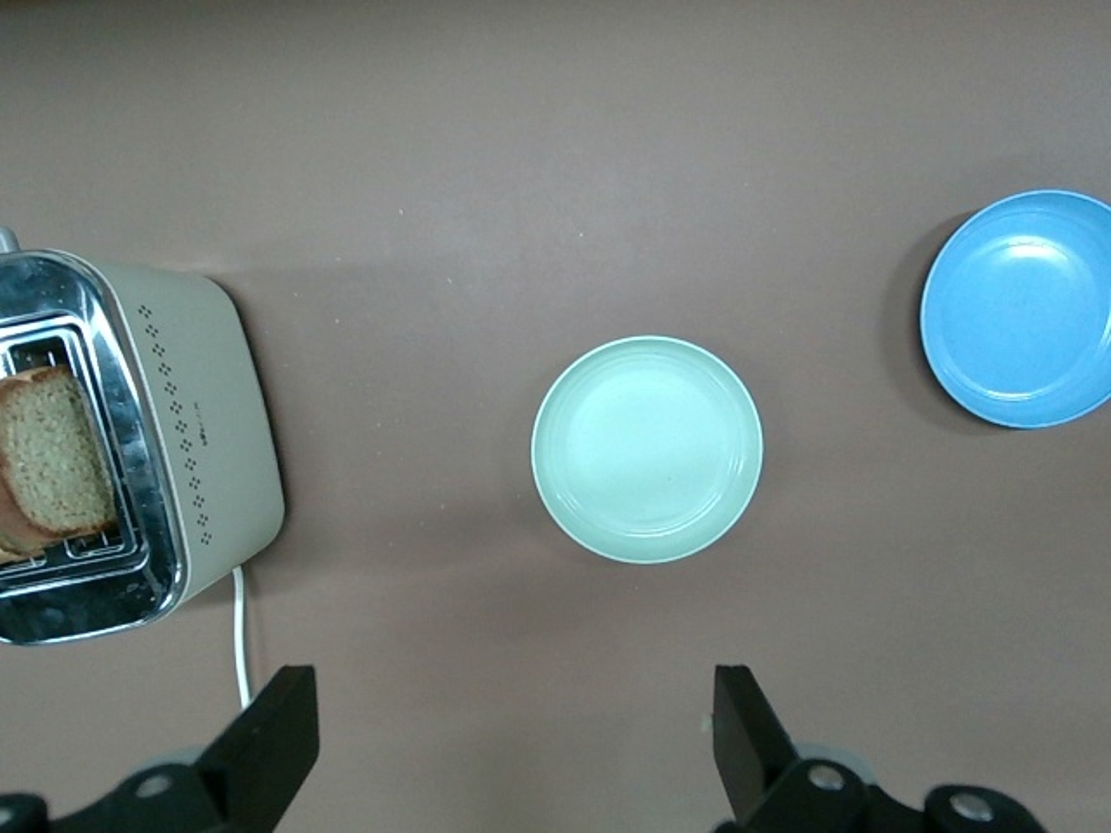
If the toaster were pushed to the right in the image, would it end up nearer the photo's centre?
yes
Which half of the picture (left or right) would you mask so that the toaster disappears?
left
